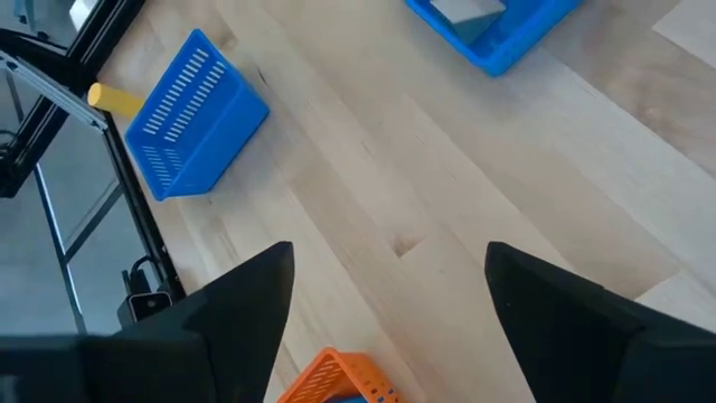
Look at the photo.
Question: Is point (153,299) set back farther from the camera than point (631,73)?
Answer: yep

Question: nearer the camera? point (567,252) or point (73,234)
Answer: point (567,252)

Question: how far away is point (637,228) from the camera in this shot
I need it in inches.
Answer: 8.8 inches

